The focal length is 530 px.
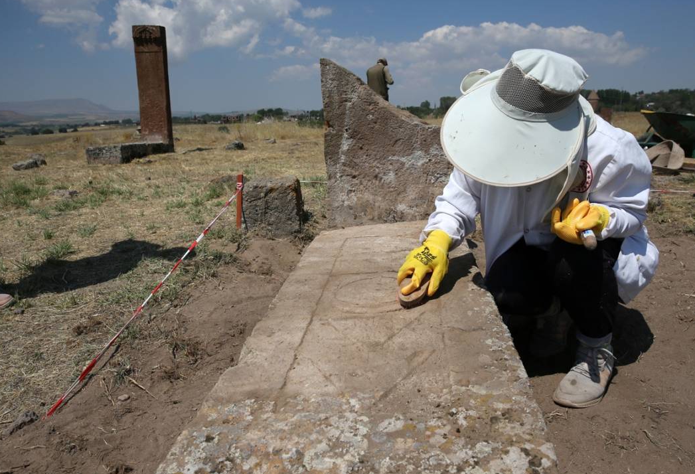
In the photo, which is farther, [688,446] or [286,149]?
[286,149]

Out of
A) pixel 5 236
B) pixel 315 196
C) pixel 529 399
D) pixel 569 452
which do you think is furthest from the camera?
pixel 315 196

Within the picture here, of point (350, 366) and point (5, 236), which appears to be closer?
point (350, 366)

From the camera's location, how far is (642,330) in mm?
2793

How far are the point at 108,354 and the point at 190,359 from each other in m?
0.41

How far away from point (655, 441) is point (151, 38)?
35.4 ft

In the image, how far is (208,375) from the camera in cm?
248

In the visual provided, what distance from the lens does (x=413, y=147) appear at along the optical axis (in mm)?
3740

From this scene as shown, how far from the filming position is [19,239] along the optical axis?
14.7 feet

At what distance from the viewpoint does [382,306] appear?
2.22 m

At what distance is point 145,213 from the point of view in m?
5.33

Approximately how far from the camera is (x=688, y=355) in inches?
100

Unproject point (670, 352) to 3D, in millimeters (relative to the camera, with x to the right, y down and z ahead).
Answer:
(1577, 563, 2588)

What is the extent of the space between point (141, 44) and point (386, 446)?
1083 cm

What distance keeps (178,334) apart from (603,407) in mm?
2047

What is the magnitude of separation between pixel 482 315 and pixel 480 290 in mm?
211

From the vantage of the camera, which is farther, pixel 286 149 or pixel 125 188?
pixel 286 149

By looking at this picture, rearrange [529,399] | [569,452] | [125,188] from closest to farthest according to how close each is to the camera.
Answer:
[529,399], [569,452], [125,188]

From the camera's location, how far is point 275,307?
7.51ft

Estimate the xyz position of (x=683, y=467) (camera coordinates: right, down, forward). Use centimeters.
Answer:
(117, 80, 185)

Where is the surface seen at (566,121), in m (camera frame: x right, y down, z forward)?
(0.76, -0.40, 1.82)

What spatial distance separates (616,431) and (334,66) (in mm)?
2805

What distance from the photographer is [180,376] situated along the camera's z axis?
2479 mm
